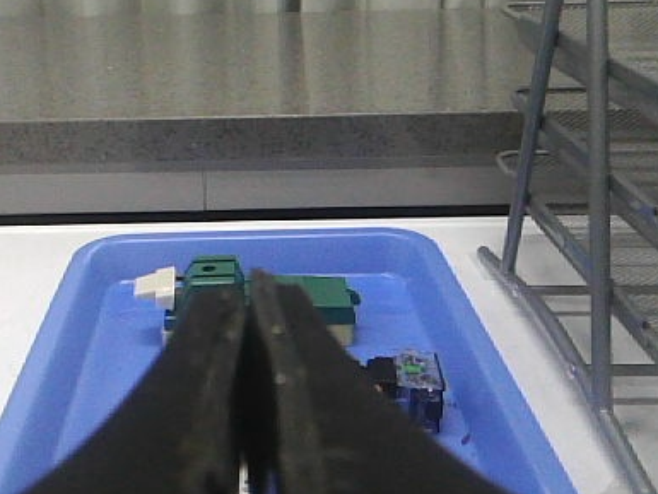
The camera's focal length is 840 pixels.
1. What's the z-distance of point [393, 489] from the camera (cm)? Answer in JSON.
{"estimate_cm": 7.0}
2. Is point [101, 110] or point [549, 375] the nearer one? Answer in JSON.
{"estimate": "point [549, 375]"}
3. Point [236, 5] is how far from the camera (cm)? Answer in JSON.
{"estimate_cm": 120.8}
